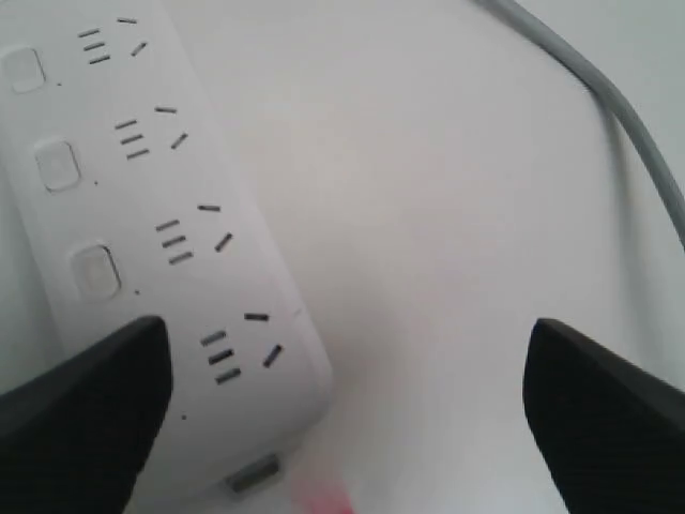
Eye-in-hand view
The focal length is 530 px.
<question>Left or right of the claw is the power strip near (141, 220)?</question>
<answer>For alignment with the power strip near (141, 220), the direction of travel is left.</answer>
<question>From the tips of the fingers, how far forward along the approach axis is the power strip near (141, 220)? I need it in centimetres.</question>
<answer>Along the tool axis, the power strip near (141, 220) sits beyond the tool tip by 6.5 cm.</answer>
